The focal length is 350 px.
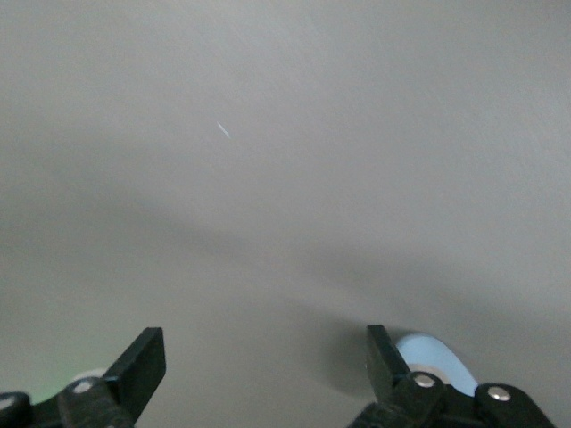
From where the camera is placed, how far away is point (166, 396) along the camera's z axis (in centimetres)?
40.8

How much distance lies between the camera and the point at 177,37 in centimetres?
31.8

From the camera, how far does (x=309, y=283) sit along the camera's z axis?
35.3cm

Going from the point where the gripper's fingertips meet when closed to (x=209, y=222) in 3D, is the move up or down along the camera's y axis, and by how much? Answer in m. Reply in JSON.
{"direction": "up", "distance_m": 0.058}

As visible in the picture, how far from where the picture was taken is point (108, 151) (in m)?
0.35

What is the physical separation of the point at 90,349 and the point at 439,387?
16.86 inches

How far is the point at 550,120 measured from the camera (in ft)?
0.96

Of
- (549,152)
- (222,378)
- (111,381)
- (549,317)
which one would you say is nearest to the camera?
(111,381)

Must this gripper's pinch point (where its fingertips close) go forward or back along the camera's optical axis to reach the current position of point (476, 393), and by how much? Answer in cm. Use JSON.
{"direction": "back", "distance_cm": 6.5}

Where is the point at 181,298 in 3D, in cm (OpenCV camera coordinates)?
(-11.7, 8.8, 37.7)

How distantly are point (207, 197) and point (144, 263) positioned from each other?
0.347ft

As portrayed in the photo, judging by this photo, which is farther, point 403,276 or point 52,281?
point 52,281

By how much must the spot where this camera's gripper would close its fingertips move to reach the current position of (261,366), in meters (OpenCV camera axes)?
(-0.019, 0.102, 0.217)

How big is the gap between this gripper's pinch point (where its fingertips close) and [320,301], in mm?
198

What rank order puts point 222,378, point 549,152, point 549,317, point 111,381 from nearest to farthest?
point 111,381 → point 549,152 → point 549,317 → point 222,378

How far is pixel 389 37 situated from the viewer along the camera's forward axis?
0.29 m

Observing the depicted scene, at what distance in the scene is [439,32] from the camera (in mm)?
289

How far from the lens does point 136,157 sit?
34.8cm

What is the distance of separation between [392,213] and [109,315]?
0.33 metres

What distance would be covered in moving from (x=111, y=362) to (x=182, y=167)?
0.25 m

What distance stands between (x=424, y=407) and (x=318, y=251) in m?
0.25

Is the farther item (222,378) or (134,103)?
(222,378)

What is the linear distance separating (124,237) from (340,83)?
271 mm

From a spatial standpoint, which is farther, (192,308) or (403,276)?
(192,308)

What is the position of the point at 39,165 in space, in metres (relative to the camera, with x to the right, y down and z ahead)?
(-0.264, -0.056, 0.364)

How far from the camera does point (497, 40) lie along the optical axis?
0.935 ft

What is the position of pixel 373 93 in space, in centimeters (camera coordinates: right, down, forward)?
(7.6, -11.1, 30.7)
